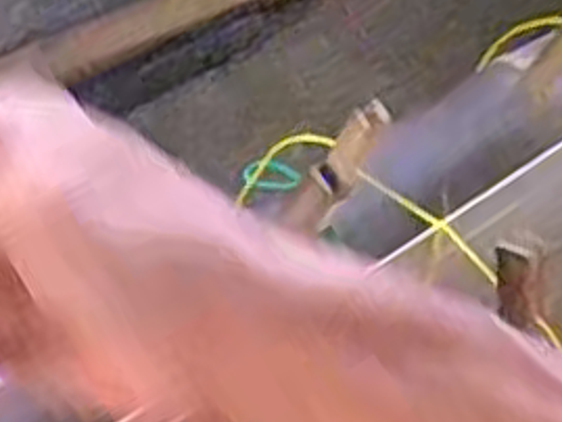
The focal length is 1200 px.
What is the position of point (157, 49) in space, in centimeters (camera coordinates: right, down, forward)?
(-17.5, -23.1, 169.5)

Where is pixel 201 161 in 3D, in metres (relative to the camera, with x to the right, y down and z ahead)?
(-0.115, -0.071, 1.730)

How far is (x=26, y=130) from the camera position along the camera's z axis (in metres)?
0.27

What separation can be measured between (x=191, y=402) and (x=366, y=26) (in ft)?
5.12

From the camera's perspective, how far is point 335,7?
5.851ft

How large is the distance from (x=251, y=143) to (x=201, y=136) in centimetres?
7.3

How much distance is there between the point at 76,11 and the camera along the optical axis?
1.61m

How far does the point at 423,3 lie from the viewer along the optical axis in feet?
6.01

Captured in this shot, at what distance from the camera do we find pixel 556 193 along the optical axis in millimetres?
584

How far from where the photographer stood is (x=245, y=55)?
5.734 feet

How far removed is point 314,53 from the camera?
1.77 m

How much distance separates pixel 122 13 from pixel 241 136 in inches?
9.69

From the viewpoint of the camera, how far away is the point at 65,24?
160.8 cm

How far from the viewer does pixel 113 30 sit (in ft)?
5.43

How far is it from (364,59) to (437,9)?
148mm

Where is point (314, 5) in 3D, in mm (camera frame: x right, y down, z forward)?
(48, -303, 1778)
